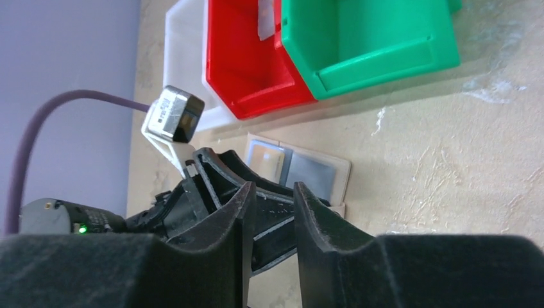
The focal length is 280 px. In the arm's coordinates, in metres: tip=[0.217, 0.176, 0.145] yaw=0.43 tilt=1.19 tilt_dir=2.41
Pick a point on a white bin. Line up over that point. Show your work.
White bin: pixel (186, 39)
Going straight down, the gripper lands at: (386, 189)
Gap right in the picture ≈ -0.272 m
Gap up in the picture ≈ 0.230 m
Picture right, in the arm's axes = (cos(yaw), sin(yaw)) = (cos(0.43), sin(0.43)) = (0.909, 0.417)
Picture up, in the arm's axes = (-sin(yaw), cos(yaw)) = (-0.417, 0.909)
Move = gap right · picture right + gap up · picture up = -0.272 · (0.909, 0.417) + 0.230 · (-0.417, 0.909) = (-0.343, 0.096) m
Goal = tip + move = (0.217, 0.176) + (-0.343, 0.096) = (-0.126, 0.272) m
Length of the move = √((-0.343)² + 0.096²) = 0.356 m
Already lined up (within 0.02 m)? 0.356 ≥ 0.02, so no
